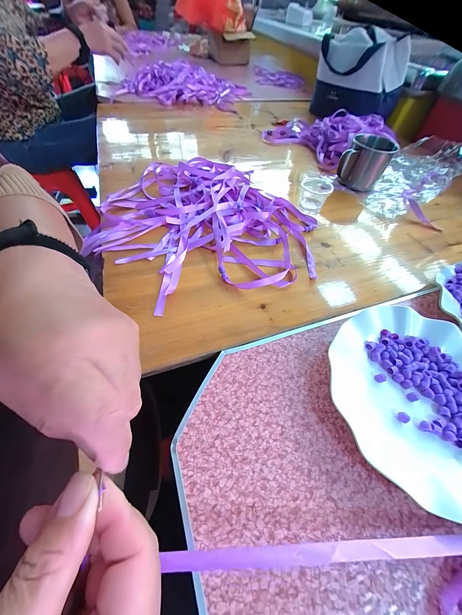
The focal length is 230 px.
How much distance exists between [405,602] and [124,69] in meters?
1.39

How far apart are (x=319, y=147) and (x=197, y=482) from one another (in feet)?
2.33

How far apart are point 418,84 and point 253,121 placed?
48.3 centimetres

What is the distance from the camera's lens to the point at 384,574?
0.16 m

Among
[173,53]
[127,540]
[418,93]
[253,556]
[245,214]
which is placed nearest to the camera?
[127,540]

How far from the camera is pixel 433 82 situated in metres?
0.64

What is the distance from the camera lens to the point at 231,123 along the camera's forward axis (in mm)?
656

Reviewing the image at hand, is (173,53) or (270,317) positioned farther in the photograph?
(173,53)

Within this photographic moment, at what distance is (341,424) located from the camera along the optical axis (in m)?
0.22

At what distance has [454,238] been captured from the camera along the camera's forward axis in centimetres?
40.1

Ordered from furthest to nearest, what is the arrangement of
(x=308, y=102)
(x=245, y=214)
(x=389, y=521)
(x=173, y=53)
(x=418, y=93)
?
(x=173, y=53) > (x=308, y=102) > (x=418, y=93) > (x=245, y=214) > (x=389, y=521)

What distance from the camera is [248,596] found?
0.505 feet

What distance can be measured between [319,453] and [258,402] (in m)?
0.07

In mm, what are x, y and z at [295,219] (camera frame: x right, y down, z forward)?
(112, -153, 395)

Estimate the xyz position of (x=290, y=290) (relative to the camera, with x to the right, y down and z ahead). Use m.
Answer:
(0.081, -0.023, 0.308)

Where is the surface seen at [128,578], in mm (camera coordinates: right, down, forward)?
(-40, 105, 91)

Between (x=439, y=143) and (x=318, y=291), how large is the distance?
2.046 feet

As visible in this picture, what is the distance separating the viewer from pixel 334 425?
0.706 ft

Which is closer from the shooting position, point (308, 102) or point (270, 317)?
point (270, 317)

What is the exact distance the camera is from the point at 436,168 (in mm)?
532

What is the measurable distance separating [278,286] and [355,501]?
0.729ft

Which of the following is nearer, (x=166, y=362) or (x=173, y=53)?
(x=166, y=362)

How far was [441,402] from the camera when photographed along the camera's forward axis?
8.77 inches
